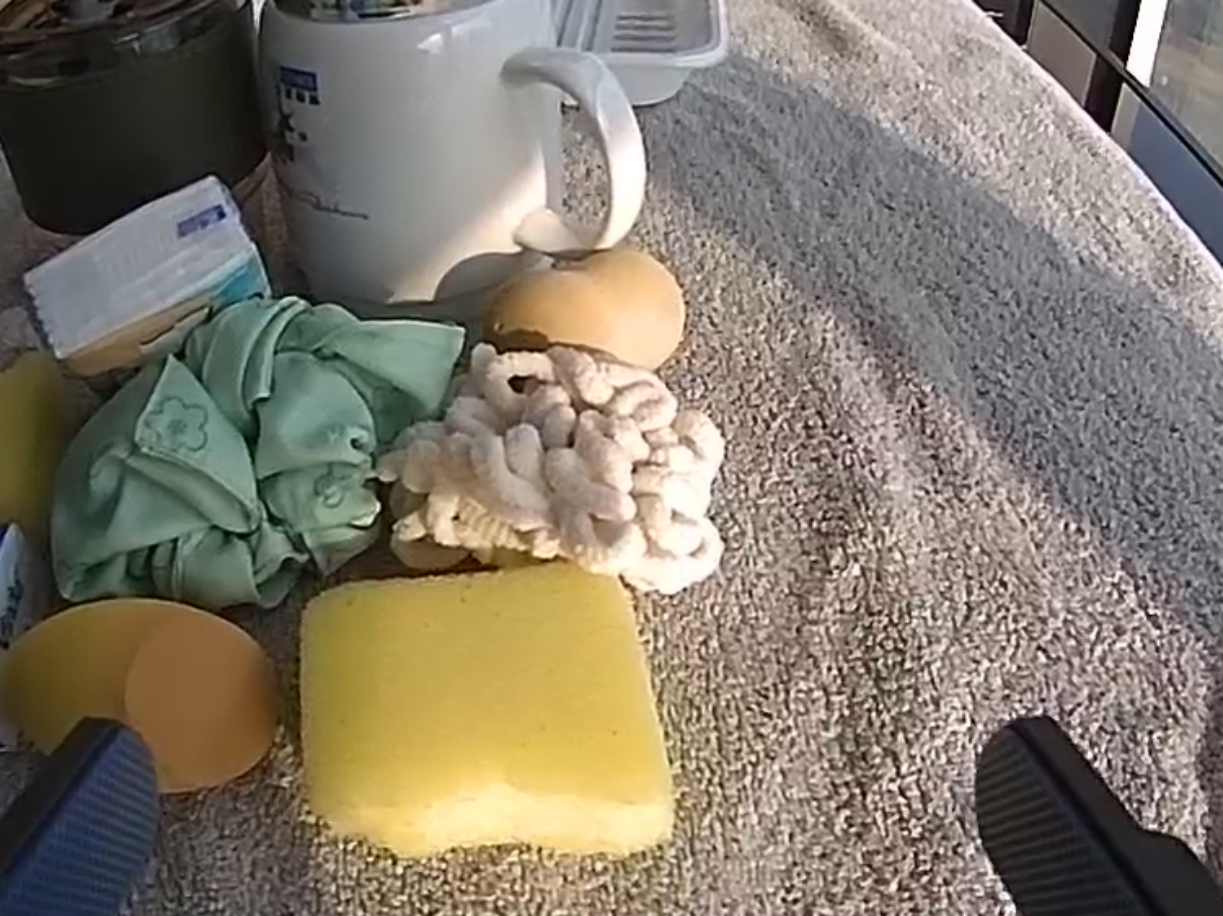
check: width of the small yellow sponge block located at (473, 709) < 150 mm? Yep
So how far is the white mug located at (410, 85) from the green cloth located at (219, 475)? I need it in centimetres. 11.4 cm
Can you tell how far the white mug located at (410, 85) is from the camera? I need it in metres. 0.247 m
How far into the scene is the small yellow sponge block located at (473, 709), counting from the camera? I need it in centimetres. 17.6 cm
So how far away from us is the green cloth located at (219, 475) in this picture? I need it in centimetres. 20.1 cm
